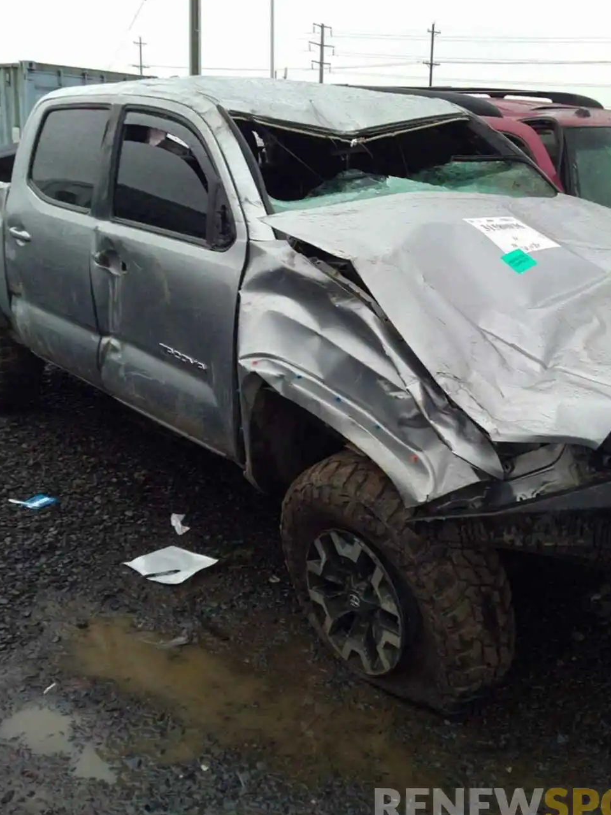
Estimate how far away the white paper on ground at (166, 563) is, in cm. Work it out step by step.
Edges: (126, 565), (217, 560)
Physical size ≈ 38.2 cm
Size in pixels = sqrt((217 - 126)^2 + (565 - 560)^2) = 91 px
Focal length ≈ 840 px
Distance = focal length * physical size / size in pixels = 840 * 38.2 / 91 = 352.6 cm
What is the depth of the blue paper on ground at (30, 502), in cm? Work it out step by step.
Edges: (11, 504), (55, 497)
Physical size ≈ 21.4 cm
Size in pixels = sqrt((55 - 11)^2 + (504 - 497)^2) = 45 px
Distance = focal length * physical size / size in pixels = 840 * 21.4 / 45 = 399.5 cm
